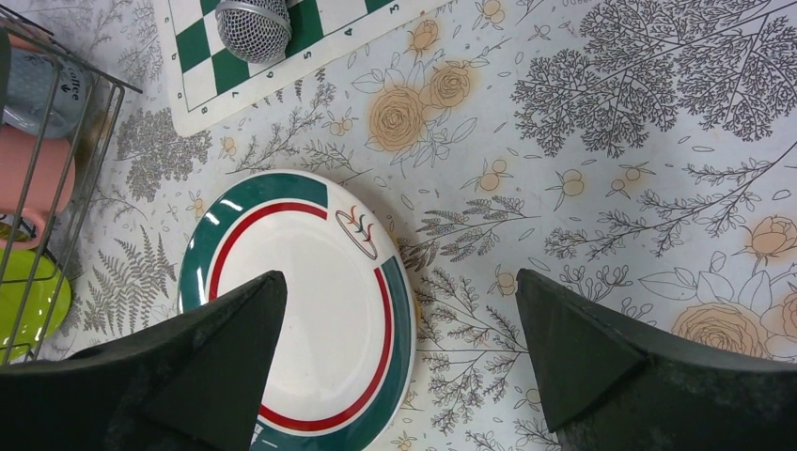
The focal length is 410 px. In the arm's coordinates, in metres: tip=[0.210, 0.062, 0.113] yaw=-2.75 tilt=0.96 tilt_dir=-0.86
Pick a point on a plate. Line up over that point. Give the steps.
Plate: at (286, 223)
Where the gripper would land: (478, 260)
Gap right in the image ≈ -0.135 m
Gap up in the image ≈ 0.026 m
Image right, in the arm's axes = (cos(yaw), sin(yaw)) = (cos(-2.75), sin(-2.75)) = (-0.924, -0.382)
Image up, in the arm's axes = (-sin(yaw), cos(yaw)) = (0.382, -0.924)
Move = gap right × image right + gap up × image up = -0.135 × (-0.924, -0.382) + 0.026 × (0.382, -0.924) = (0.135, 0.028) m
New position = tip + move = (0.210, 0.062) + (0.135, 0.028) = (0.345, 0.090) m
Length of the move = √(0.135² + 0.028²) = 0.138 m
Already lined up (within 0.02 m)? 0.138 ≥ 0.02, so no
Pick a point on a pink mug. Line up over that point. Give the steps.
Pink mug: at (18, 143)
Where the gripper would land: (478, 260)
Gap right in the image ≈ -0.372 m
Gap up in the image ≈ 0.097 m
Image right, in the arm's axes = (cos(yaw), sin(yaw)) = (cos(-2.75), sin(-2.75)) = (-0.924, -0.382)
Image up, in the arm's axes = (-sin(yaw), cos(yaw)) = (0.382, -0.924)
Move = gap right × image right + gap up × image up = -0.372 × (-0.924, -0.382) + 0.097 × (0.382, -0.924) = (0.381, 0.052) m
New position = tip + move = (0.210, 0.062) + (0.381, 0.052) = (0.591, 0.114) m
Length of the move = √(0.381² + 0.052²) = 0.385 m
Already lined up (within 0.02 m)? 0.385 ≥ 0.02, so no
